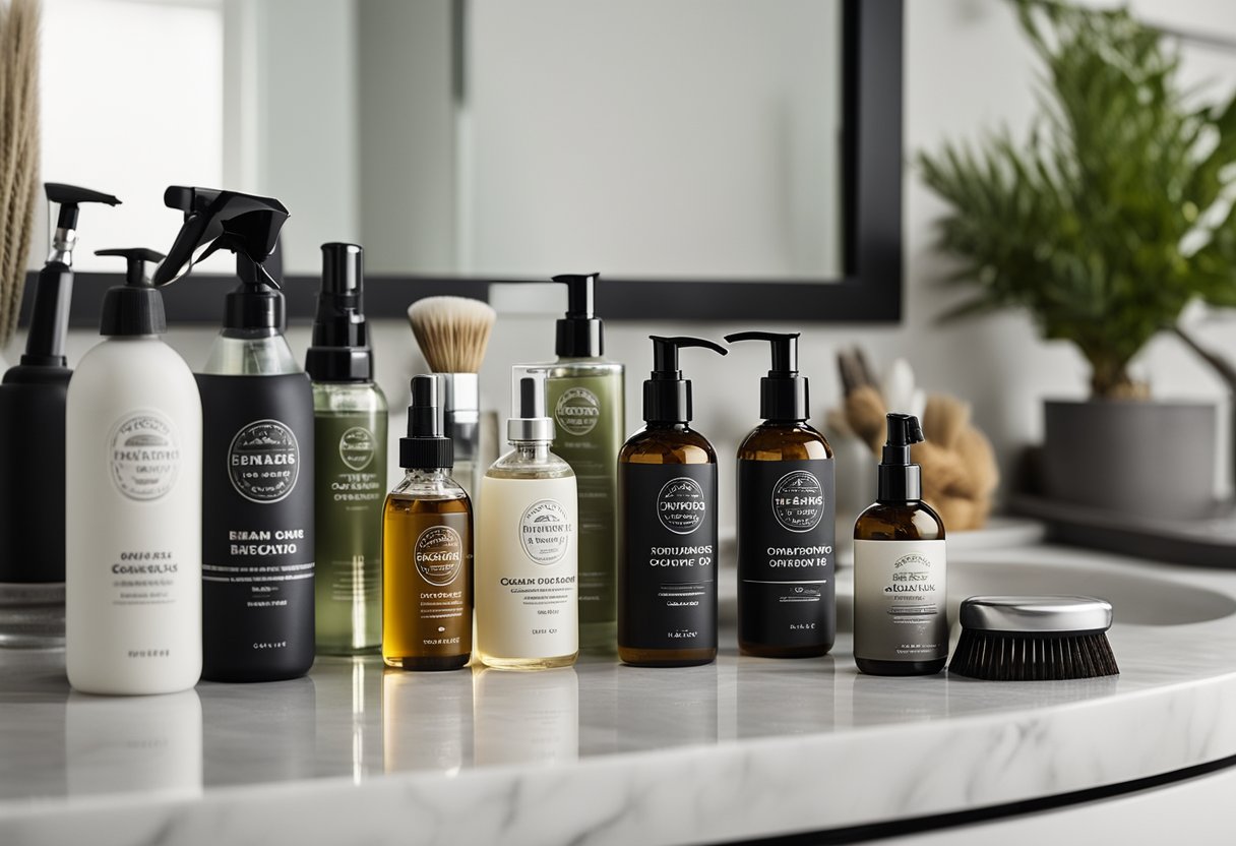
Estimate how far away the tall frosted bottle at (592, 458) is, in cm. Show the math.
Edges: (585, 275), (583, 651)
True span ≈ 22.3 cm
Apparent span = √((585 - 583)² + (651 - 275)²) = 376 px
Focal length ≈ 1210 px
Depth = focal length · true span / apparent span = 1210 · 22.3 / 376 = 71.8 cm
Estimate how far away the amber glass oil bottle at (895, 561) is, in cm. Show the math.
Edges: (901, 413), (901, 676)
True span ≈ 13.9 cm
Apparent span = 676 - 413 = 263 px
Depth = focal length · true span / apparent span = 1210 · 13.9 / 263 = 64.0 cm
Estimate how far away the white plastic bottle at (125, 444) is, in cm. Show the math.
Edges: (134, 249), (134, 695)
True span ≈ 21.4 cm
Apparent span = 695 - 249 = 446 px
Depth = focal length · true span / apparent span = 1210 · 21.4 / 446 = 58.1 cm
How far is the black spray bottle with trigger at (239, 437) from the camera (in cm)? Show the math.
Edges: (217, 190), (273, 680)
True span ≈ 25.4 cm
Apparent span = √((273 - 217)² + (680 - 190)²) = 493 px
Depth = focal length · true span / apparent span = 1210 · 25.4 / 493 = 62.3 cm
